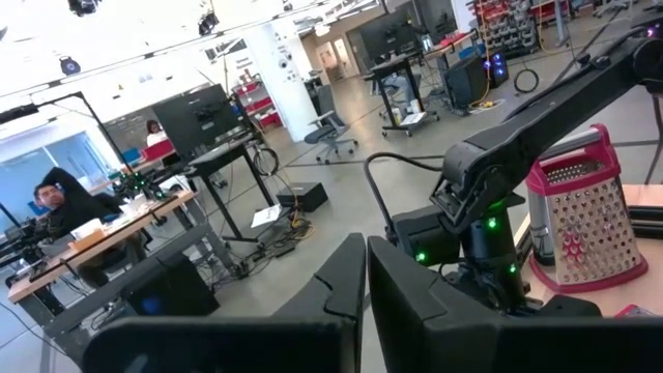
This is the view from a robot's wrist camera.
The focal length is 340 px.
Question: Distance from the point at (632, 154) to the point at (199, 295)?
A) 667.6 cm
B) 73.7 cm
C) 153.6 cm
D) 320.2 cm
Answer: D

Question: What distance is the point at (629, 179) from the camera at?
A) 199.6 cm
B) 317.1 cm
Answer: A

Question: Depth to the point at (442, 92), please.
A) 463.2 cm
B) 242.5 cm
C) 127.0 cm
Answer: A

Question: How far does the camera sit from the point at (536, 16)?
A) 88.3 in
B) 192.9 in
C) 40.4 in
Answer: B

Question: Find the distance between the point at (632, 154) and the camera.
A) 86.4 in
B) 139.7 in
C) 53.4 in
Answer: A

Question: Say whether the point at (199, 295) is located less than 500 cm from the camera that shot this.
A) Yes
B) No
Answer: A

